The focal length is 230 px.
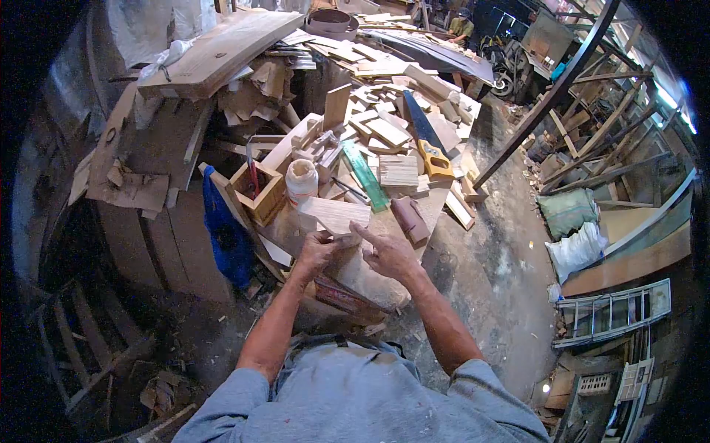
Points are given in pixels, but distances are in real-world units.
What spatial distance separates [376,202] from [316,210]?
196 mm

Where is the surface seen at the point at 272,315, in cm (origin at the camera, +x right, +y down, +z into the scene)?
(-16.3, 16.1, 37.8)

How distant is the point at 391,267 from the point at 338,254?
16.4 cm

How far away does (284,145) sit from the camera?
22.37 inches

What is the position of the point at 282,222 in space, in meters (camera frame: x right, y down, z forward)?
(-0.203, -0.016, 0.569)

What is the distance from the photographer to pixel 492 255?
1.67m

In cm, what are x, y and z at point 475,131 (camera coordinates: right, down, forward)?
(137.0, -115.7, 227.7)

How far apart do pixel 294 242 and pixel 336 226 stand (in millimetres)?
146

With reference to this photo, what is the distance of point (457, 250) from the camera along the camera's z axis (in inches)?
63.81

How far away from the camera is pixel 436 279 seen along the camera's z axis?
1518 mm

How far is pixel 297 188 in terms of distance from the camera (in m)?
0.49

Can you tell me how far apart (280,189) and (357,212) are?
0.22 meters

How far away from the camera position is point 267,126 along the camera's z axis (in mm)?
857

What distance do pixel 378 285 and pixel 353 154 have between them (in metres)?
0.39

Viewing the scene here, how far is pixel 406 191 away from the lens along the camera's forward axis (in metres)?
0.66

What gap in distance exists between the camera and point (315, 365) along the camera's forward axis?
37.0 cm

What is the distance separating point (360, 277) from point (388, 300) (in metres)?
0.09

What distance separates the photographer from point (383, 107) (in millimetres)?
794
